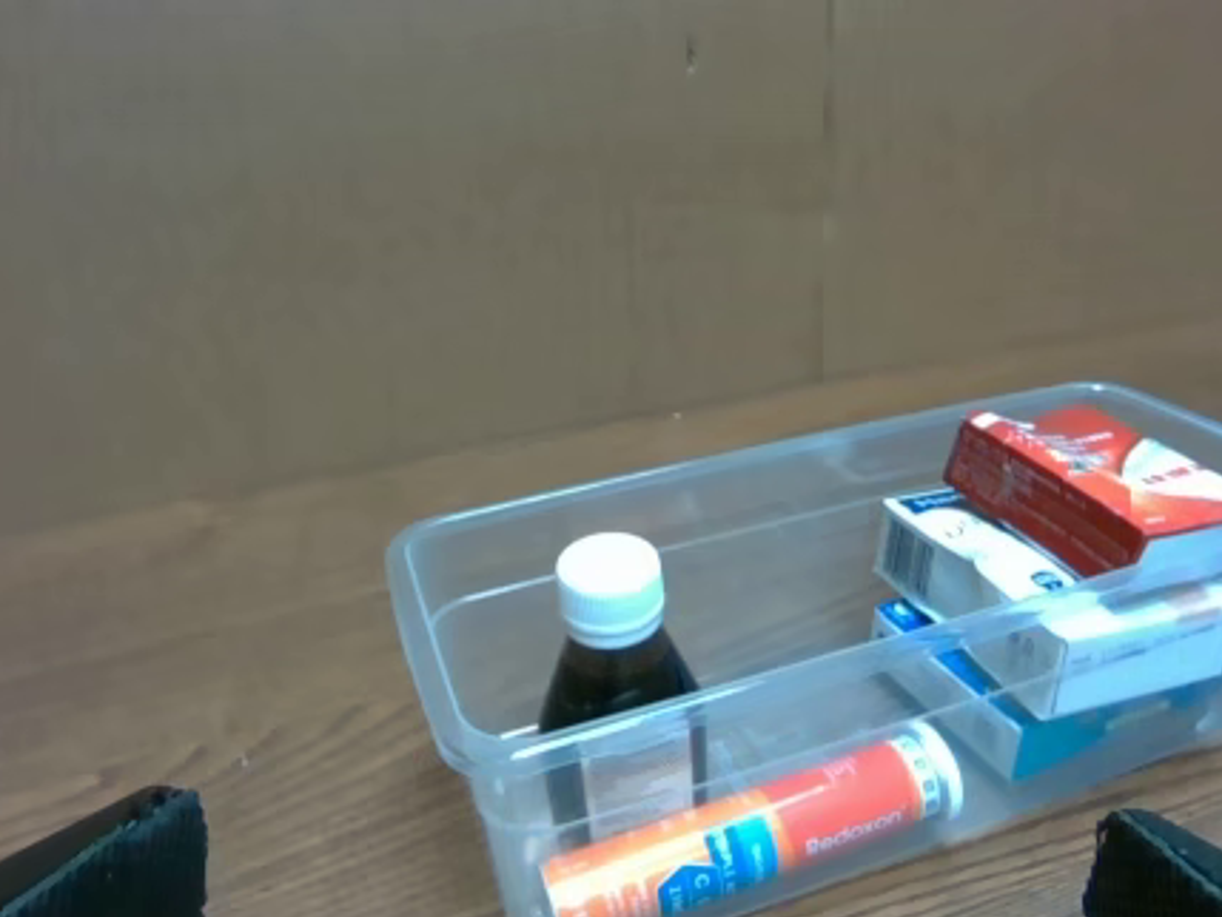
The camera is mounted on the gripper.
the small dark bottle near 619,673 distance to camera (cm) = 26.5
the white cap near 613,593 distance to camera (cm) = 25.3
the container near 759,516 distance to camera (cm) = 37.0
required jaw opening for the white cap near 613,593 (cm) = 2.8
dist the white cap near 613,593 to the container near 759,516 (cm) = 13.0
